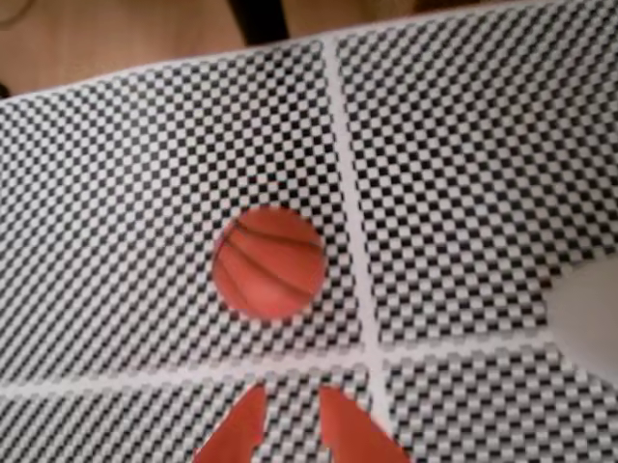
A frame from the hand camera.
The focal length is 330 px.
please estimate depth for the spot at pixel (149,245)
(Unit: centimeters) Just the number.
21.8
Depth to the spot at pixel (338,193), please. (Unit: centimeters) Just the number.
21.2
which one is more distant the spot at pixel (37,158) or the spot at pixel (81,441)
spot at pixel (37,158)
